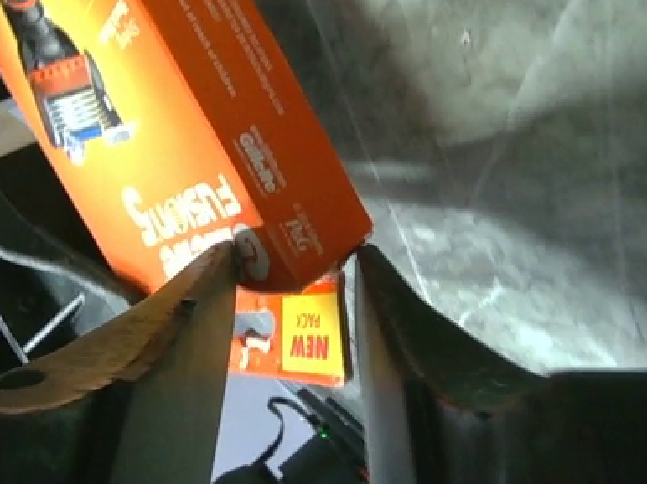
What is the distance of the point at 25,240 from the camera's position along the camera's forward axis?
0.765 ft

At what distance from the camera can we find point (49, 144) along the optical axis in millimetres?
198

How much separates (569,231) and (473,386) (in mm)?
56

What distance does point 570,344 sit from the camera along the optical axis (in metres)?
0.147

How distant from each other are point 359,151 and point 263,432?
781 millimetres

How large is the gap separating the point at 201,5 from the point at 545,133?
0.244 feet

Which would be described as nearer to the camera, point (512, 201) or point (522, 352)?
point (512, 201)

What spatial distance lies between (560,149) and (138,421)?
7.5 cm

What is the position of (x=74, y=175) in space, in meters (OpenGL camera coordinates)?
(-0.075, 0.020, -0.196)

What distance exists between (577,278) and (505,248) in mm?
19

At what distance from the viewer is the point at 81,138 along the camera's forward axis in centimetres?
17.8

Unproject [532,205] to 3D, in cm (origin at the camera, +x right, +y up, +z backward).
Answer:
(3.9, 0.7, -12.3)

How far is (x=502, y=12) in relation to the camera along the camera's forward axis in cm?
9.5

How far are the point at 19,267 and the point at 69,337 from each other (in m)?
0.034

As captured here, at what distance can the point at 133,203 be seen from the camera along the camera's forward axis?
0.577ft

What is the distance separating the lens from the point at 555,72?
9.5 centimetres

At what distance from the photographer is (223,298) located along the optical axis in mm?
139

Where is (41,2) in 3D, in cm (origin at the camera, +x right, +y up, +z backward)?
(-7.0, 5.9, -15.5)

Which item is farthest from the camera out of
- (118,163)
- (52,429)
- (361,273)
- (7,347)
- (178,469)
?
(7,347)

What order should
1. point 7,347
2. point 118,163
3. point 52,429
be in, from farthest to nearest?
point 7,347 → point 118,163 → point 52,429

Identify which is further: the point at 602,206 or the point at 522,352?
the point at 522,352

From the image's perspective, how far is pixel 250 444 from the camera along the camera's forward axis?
0.894 meters

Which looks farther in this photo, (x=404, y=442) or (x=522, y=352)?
(x=522, y=352)
